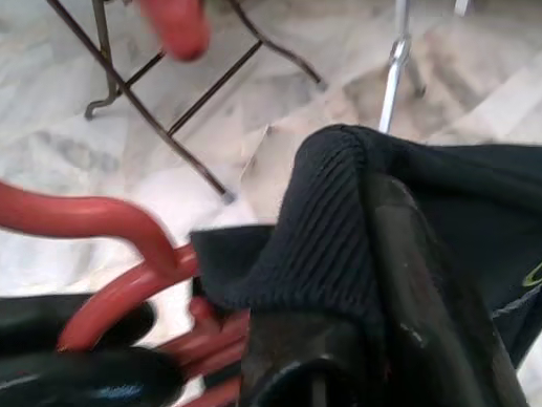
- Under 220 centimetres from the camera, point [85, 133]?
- Yes.
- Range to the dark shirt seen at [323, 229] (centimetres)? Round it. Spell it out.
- Six centimetres.
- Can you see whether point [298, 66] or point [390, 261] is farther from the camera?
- Point [298, 66].
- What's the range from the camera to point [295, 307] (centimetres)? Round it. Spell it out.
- Six centimetres.
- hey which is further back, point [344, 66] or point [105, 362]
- Point [344, 66].
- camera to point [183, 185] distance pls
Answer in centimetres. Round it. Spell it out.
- One hundred eight centimetres.
